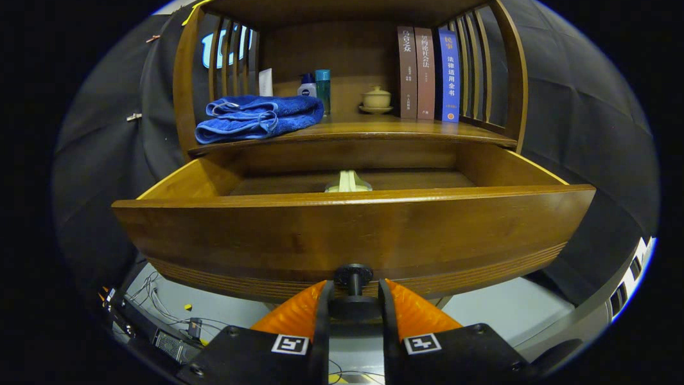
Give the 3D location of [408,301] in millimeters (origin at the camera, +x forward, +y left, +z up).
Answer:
(102, -37, -72)

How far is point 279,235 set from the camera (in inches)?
5.36

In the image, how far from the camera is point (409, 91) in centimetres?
37.8

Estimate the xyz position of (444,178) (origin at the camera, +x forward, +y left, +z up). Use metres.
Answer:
(0.381, -0.201, 0.034)

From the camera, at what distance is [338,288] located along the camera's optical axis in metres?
0.150

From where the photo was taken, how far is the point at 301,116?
32.8 cm

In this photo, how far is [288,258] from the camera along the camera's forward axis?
14.6 centimetres

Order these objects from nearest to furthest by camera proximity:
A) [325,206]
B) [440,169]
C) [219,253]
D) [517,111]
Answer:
[325,206] → [219,253] → [517,111] → [440,169]

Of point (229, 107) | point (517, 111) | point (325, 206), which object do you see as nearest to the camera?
point (325, 206)

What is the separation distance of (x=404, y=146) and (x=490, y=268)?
317 millimetres

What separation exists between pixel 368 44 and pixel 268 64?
29.9 cm

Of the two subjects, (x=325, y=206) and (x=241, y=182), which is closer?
(x=325, y=206)

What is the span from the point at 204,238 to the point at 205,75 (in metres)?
1.071

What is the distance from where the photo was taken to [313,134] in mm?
268

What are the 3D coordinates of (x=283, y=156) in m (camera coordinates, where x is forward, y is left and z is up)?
(0.423, 0.123, 0.086)

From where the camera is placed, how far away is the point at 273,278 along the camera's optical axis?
0.517 ft

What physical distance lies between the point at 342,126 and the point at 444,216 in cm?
23.7

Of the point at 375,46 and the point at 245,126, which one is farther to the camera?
the point at 375,46

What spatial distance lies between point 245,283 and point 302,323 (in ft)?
0.340

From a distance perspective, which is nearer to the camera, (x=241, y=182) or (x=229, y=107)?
(x=229, y=107)

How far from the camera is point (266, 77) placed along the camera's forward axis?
0.440 meters

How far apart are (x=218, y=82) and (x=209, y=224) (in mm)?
370

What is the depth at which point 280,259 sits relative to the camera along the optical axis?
0.147 metres
